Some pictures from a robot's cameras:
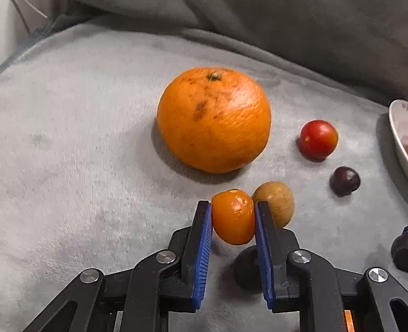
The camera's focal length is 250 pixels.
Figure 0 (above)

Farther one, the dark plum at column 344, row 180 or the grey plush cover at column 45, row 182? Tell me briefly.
It would be the dark plum.

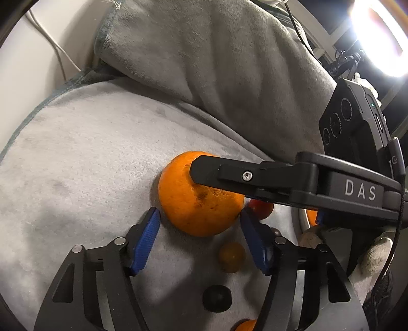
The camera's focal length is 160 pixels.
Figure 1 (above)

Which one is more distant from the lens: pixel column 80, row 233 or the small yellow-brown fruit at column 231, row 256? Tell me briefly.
The small yellow-brown fruit at column 231, row 256 is farther.

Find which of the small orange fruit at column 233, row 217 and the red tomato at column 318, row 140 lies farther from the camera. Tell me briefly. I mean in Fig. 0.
The red tomato is further.

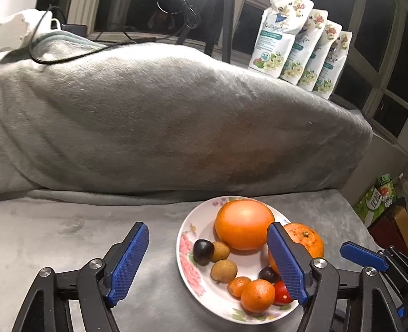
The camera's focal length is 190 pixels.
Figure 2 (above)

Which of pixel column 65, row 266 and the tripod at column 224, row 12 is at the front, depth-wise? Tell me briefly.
Pixel column 65, row 266 is closer.

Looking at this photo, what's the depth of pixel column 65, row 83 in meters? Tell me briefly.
0.135 m.

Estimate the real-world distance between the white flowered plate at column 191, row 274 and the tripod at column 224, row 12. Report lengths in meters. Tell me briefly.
0.362 m

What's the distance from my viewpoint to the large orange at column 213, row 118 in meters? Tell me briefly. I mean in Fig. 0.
I'd say 0.131 m.

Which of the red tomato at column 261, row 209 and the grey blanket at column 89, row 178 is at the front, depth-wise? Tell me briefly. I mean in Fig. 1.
Should be the grey blanket.

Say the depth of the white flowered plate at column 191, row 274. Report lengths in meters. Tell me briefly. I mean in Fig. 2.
Somewhere near 0.176 m.

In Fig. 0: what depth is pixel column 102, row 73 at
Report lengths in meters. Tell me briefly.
The camera is 0.192 m from pixel column 102, row 73.

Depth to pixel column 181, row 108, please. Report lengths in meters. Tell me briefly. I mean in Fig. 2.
Roughly 0.187 m from the viewpoint.

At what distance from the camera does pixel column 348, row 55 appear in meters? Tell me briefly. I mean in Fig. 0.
0.235 m or so.

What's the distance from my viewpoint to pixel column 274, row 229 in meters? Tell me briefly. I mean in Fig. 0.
It's roughly 0.096 m from the lens.

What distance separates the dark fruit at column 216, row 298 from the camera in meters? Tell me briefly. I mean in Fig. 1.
It's about 0.091 m away.

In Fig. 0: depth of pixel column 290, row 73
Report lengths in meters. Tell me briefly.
Looks like 0.263 m.

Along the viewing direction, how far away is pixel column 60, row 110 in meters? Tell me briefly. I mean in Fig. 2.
The camera is 0.150 m from pixel column 60, row 110.

